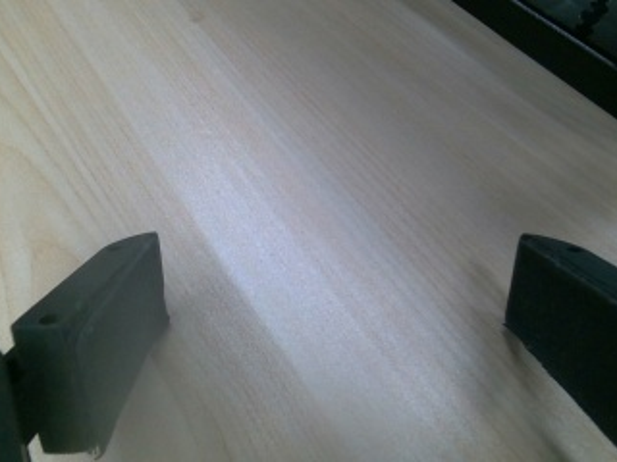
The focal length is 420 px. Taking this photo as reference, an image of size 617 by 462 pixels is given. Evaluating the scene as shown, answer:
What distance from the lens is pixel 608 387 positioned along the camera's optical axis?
0.219 feet

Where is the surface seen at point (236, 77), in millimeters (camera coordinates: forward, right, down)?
(140, -24, -52)

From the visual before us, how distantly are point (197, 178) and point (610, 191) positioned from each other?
11.8 cm

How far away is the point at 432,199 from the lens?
11.8 centimetres

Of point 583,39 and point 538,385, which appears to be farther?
point 583,39

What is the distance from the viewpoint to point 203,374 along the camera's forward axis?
95 millimetres

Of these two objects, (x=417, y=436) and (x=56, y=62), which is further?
(x=56, y=62)

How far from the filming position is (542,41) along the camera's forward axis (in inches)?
5.51

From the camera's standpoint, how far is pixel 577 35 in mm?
133

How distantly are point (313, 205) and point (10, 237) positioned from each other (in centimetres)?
8.3

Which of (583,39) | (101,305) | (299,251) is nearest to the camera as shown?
(101,305)

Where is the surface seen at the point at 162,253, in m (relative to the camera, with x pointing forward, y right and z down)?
(0.109, -0.038, 0.006)

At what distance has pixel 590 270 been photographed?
7.3cm

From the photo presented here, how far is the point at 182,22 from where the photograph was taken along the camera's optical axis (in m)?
0.154

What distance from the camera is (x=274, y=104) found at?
0.441 ft

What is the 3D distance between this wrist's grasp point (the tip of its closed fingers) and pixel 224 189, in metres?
0.037

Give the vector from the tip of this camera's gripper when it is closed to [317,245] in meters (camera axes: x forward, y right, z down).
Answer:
(-0.001, -0.004, -0.005)

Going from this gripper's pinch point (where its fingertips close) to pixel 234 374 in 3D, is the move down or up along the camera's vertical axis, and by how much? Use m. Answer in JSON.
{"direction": "down", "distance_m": 0.024}

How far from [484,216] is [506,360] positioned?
3.9 cm

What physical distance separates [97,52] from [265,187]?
0.278ft

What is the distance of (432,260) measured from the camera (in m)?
0.109

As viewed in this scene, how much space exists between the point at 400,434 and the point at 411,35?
13.1 centimetres

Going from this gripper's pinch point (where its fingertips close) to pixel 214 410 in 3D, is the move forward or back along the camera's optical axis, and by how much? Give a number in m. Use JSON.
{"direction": "back", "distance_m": 0.021}

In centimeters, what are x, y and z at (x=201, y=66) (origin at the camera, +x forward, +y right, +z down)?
(14.3, -3.7, -5.7)

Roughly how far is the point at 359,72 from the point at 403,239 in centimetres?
6.4

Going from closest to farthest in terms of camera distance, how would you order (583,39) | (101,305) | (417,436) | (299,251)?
(101,305), (417,436), (299,251), (583,39)
